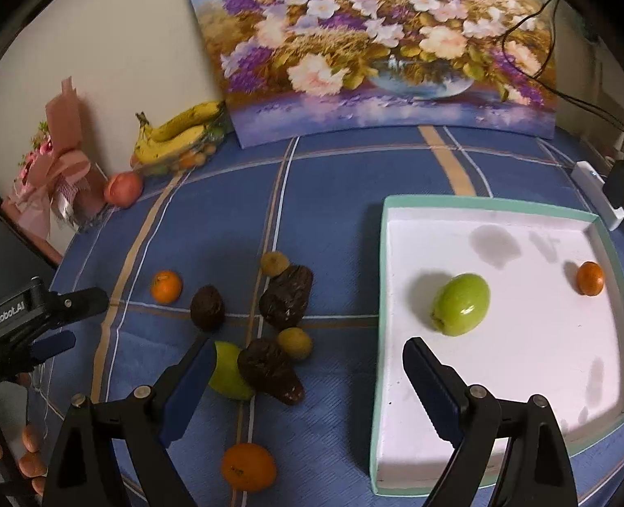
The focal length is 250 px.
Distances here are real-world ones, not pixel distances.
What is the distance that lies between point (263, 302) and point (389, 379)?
10.8 centimetres

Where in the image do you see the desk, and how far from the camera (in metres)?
[329,187], 0.276 metres

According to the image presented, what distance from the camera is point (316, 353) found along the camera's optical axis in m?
0.18

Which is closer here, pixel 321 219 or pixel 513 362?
pixel 513 362

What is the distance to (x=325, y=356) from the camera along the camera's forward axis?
175mm

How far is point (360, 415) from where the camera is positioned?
14.4 cm

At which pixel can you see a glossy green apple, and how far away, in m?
(462, 304), 0.137 m

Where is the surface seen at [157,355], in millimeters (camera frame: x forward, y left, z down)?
(202, 156, 100)

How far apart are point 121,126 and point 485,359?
2.409 feet

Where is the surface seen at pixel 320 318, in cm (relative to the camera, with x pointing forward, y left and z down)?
(19.3, -0.7, 5.1)

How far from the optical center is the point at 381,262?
0.576 ft

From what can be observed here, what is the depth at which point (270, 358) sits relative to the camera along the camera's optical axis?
149 millimetres

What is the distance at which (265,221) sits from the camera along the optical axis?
0.27 m

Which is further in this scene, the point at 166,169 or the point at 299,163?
the point at 166,169

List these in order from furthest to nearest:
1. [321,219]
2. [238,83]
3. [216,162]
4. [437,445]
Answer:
[216,162], [238,83], [321,219], [437,445]

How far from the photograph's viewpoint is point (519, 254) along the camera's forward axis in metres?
0.18

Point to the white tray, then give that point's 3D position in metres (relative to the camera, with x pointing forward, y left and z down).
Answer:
(385,318), at (0.156, -0.048, 0.042)

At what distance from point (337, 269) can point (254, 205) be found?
13.6 centimetres

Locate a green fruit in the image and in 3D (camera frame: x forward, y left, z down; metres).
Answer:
(227, 376), at (0.151, 0.058, 0.085)

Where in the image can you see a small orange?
[589,279]

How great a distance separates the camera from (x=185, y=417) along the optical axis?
0.218 feet

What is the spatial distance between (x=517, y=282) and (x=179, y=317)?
0.32 meters
